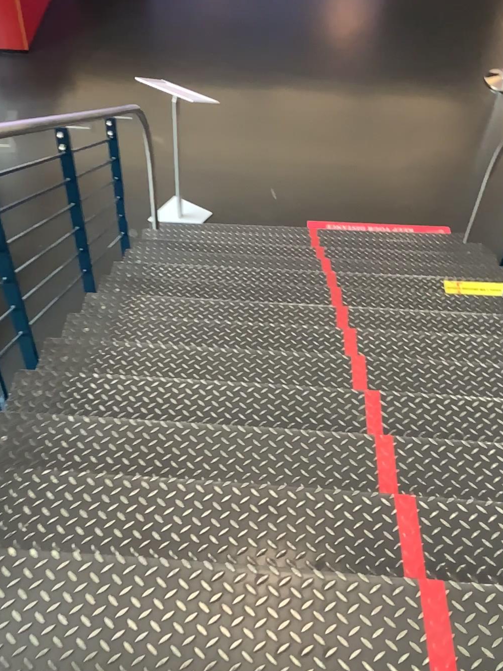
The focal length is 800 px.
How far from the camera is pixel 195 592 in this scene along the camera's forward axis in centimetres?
155

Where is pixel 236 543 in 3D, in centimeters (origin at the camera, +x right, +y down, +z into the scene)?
(-3, 45, 173)

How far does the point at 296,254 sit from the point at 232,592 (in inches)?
125

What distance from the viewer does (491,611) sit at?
1549 millimetres

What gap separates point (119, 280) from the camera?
3915mm

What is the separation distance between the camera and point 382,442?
2.11 meters

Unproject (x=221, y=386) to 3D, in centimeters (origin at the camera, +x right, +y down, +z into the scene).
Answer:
(-10, 16, 259)

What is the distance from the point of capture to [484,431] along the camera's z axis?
238 centimetres

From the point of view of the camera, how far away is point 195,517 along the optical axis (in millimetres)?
1826

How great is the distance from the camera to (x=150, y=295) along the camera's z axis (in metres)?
3.64

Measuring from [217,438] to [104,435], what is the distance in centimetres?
32

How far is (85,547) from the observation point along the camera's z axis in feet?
5.53

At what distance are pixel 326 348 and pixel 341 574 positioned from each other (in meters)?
1.45

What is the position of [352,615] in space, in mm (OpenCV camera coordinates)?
(191, 528, 1515)

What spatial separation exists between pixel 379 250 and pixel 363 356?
6.39 ft

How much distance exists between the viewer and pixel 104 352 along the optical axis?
2885 mm
